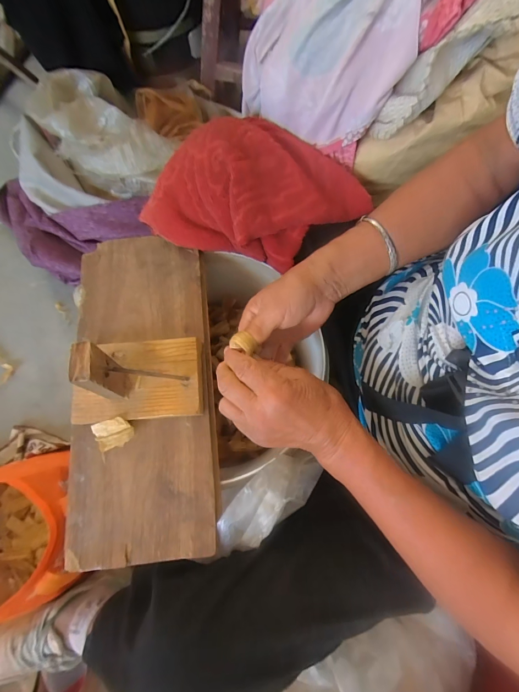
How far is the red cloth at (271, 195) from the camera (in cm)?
39.3
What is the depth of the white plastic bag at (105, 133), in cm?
63.8
